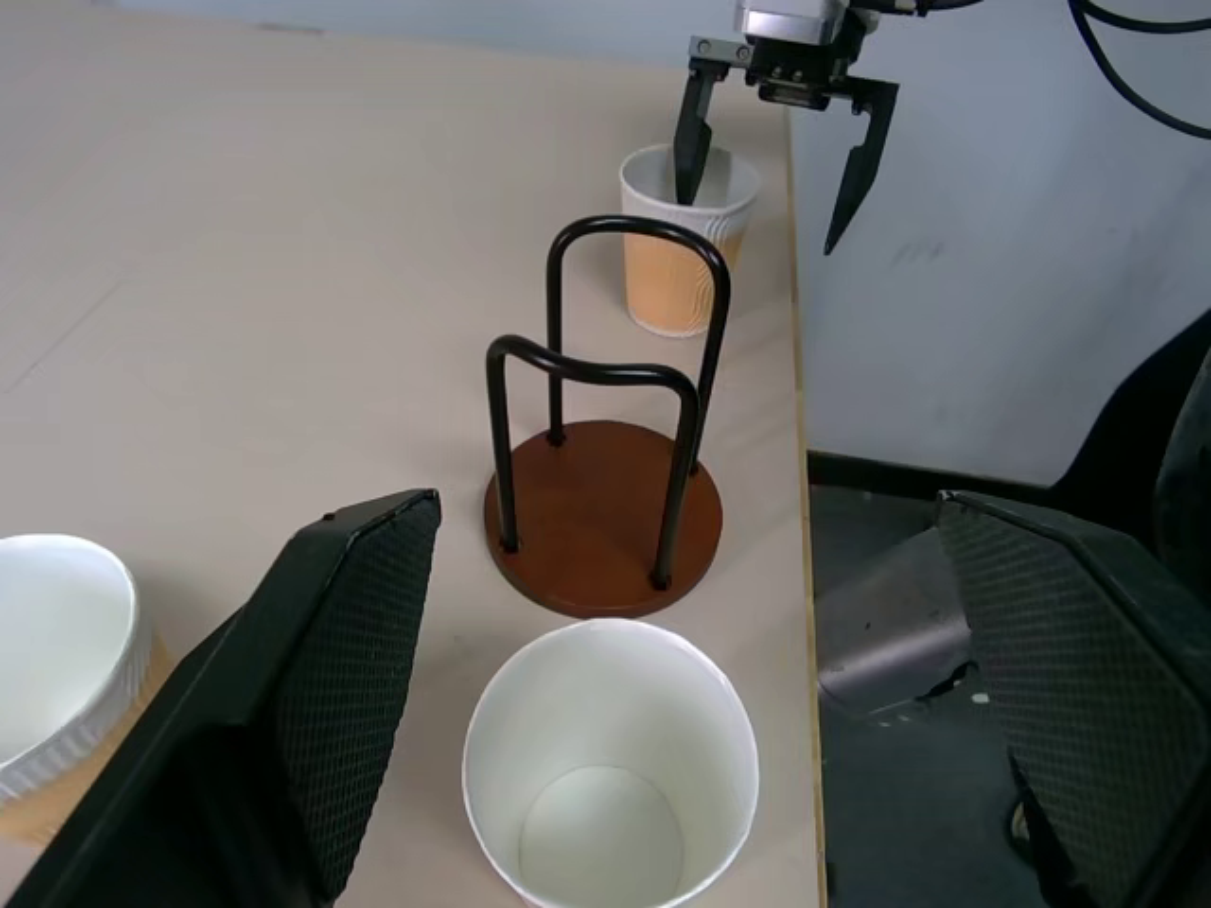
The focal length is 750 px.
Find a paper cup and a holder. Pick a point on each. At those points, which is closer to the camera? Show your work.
Paper cup: pixel (670, 292), depth: about 40.3 cm
Holder: pixel (587, 530), depth: about 32.1 cm
Depths: 32.1 < 40.3
Answer: holder
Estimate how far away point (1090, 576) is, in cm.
7.2
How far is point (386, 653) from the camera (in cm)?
8.3
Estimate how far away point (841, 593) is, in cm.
50.7
